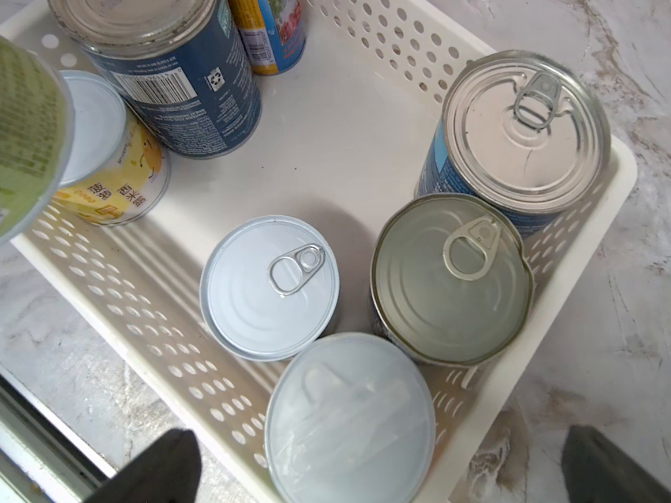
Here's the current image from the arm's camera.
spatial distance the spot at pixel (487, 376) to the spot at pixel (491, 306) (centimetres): 4
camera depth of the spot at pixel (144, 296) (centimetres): 27
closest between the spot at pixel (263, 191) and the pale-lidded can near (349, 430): pale-lidded can near (349, 430)
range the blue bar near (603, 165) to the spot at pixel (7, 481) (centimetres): not in frame
